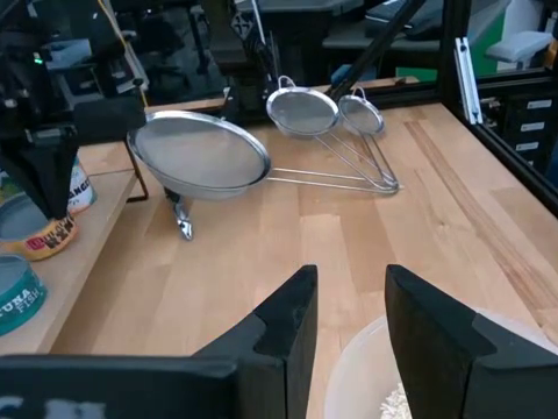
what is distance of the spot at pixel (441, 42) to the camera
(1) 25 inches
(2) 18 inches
1
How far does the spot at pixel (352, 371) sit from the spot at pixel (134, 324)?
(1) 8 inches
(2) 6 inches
1
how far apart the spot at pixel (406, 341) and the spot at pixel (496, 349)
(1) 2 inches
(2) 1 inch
2
